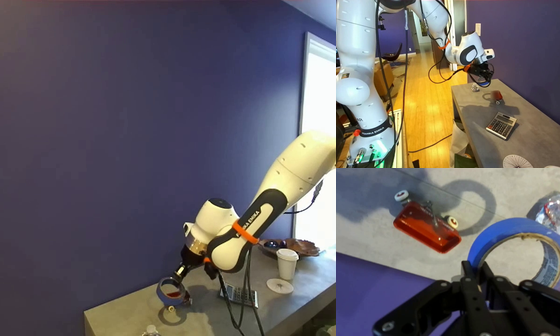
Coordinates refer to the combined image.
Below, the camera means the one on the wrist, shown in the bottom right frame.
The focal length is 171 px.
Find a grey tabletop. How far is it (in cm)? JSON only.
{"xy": [372, 240], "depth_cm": 33.0}
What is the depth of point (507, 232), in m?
0.14
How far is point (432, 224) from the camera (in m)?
0.26
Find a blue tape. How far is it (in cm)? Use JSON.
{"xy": [510, 225], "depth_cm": 14.3}
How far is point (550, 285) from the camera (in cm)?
16.4
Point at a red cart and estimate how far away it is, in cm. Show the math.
Position in the image: (426, 229)
Endpoints: (402, 208), (460, 241)
Span in the image = √((460 - 402)² + (241 - 208)²) = 67 px
Real span ≈ 9.9 cm
Depth = focal length × real span / span in the image = 171 × 9.9 / 67 = 25.3 cm
